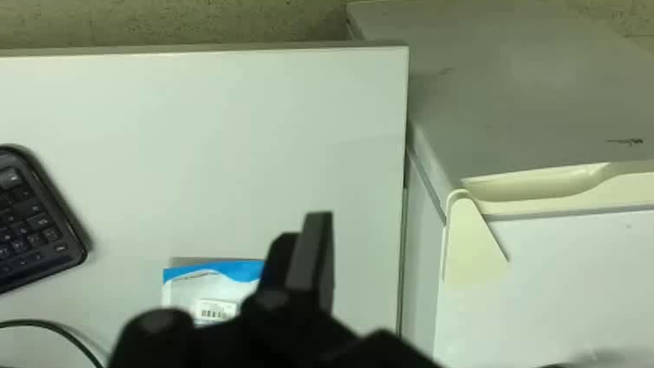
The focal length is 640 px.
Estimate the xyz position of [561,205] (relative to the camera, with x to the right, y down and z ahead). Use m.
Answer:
(0.255, 0.024, 0.674)

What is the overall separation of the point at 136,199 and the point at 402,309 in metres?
0.392

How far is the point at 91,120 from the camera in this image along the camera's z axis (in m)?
0.741

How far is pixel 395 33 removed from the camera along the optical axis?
3.854 ft

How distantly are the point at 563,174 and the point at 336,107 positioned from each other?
0.272 m

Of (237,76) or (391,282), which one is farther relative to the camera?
(391,282)

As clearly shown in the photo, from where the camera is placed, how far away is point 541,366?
31.15 inches

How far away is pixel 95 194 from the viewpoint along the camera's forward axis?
0.784 metres

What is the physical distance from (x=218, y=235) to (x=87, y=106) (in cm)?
21.7

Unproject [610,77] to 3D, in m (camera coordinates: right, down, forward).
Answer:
(0.437, -0.163, 0.940)

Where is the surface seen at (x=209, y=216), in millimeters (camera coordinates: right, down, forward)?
(-144, 39, 810)

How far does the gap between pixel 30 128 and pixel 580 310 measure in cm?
66.8

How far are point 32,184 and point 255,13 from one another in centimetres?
80.2

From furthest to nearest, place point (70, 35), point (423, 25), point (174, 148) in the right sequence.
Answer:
point (70, 35) → point (423, 25) → point (174, 148)

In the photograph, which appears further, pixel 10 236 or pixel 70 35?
pixel 70 35

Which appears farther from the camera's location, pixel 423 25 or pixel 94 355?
pixel 423 25

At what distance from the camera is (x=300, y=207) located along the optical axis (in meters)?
0.816

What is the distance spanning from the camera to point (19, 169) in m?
0.746

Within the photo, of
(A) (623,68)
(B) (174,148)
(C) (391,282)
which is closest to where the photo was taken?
(B) (174,148)

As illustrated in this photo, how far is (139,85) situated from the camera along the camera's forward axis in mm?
724

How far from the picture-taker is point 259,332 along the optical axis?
11.1 centimetres

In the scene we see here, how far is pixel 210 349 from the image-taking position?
0.112 meters

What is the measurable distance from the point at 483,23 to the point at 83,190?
32.10 inches
